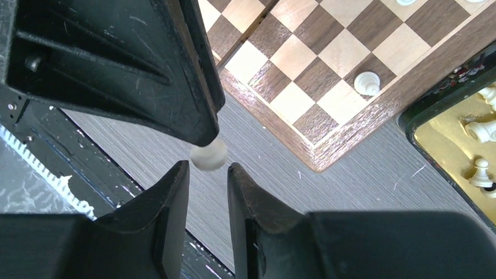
Looking at this frame, how far are the fingertips from the board at x=335, y=31? (in centimetres)
The distance separating the board at x=335, y=31 from the fingertips is 17.6cm.
The white pawn at x=479, y=180 — depth? (in centimetres)
The white pawn at x=479, y=180 has a depth from the camera of 25.2cm.
In the left-right direction, how far is the white pawn at x=479, y=180 from the fingers? (in centimetres)
The side offset from the fingertips to the white pawn at x=479, y=180 works out to 24.0cm to the right.
